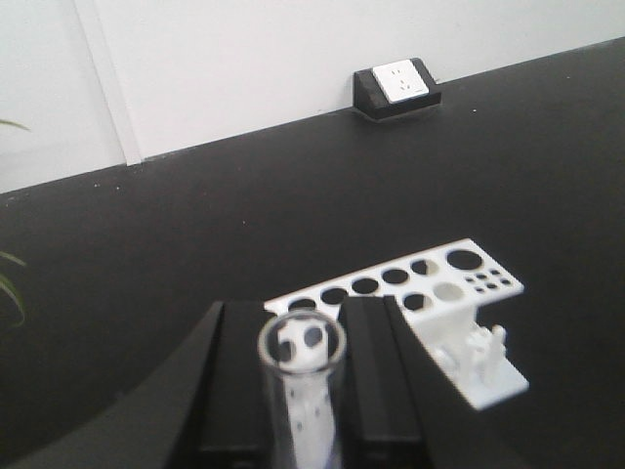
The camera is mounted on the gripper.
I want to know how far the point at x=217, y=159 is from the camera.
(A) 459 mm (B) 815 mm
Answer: B
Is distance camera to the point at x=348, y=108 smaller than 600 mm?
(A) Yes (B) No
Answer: B
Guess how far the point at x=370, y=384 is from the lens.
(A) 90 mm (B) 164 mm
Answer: A
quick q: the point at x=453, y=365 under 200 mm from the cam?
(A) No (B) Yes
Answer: A
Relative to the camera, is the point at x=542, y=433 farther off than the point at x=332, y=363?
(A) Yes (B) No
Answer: A
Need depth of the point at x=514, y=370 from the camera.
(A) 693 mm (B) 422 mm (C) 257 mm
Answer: B
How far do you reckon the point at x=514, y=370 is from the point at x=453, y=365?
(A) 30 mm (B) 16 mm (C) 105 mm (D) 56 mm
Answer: D
